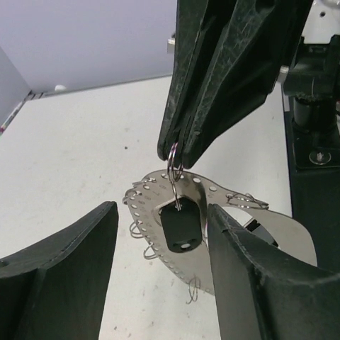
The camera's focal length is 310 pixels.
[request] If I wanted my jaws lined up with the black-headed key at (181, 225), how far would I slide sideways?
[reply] 0.010m to the right
